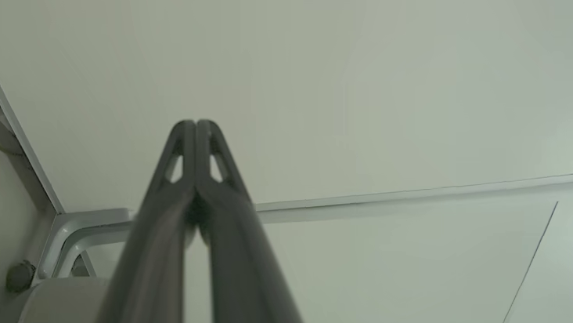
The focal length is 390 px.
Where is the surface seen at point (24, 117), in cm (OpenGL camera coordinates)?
(-51.2, 8.0, -66.5)

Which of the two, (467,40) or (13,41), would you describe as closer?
(13,41)

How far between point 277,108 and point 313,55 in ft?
0.407

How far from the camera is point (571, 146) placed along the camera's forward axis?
0.912 m

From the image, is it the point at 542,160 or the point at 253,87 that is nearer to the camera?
the point at 253,87

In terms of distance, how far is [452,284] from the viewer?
1.198m

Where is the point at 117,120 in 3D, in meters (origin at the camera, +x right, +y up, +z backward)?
(-0.330, 0.077, -0.703)

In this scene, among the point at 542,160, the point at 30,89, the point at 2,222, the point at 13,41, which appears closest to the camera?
the point at 13,41

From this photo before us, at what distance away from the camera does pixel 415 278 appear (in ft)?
3.815

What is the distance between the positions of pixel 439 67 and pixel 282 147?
1.051 feet

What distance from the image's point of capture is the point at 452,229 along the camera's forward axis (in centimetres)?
103.3

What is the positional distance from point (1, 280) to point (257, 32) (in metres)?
0.712

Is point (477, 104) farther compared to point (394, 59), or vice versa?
point (477, 104)

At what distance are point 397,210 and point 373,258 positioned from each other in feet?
0.591

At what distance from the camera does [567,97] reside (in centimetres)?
82.1

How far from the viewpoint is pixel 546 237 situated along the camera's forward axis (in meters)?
1.055

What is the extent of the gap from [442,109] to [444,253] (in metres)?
0.452

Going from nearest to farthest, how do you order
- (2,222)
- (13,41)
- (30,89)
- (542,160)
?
(13,41)
(30,89)
(2,222)
(542,160)

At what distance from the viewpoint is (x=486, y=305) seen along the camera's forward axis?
1285 mm

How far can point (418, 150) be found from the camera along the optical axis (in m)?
0.861

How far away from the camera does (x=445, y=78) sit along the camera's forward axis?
750mm

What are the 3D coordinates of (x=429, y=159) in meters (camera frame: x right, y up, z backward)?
(0.292, 0.009, -0.884)

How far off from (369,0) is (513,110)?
1.279ft
